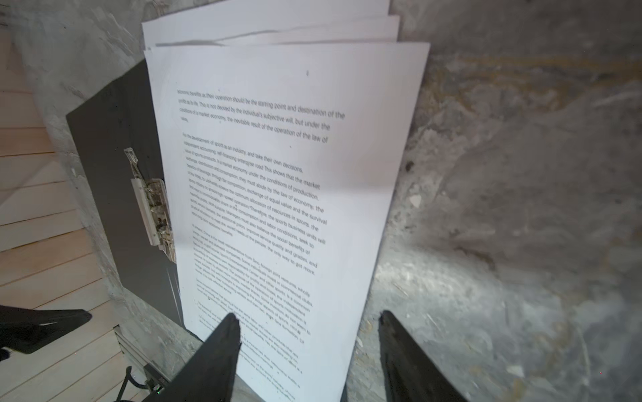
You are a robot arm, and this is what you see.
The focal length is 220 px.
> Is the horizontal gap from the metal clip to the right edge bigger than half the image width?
yes
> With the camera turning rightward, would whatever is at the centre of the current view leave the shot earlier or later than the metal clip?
later
